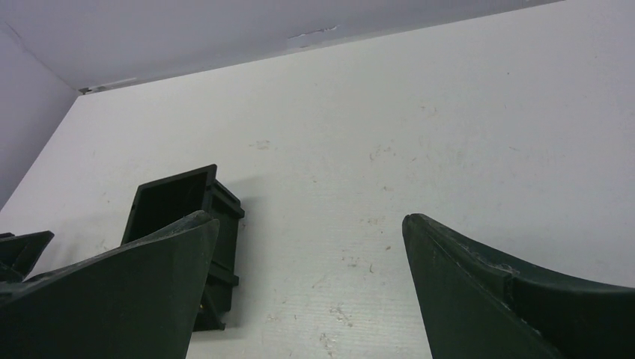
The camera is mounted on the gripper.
How far do the fingertips need to slide left or right to match up with the bin located at (171, 200)? I need it in cm.
Close to 19.0 cm to the left.
How far ahead of the fingertips is the bin located at (171, 200), measured along the gripper's pointing direction? I need it in cm.
I'd say 17.6 cm.
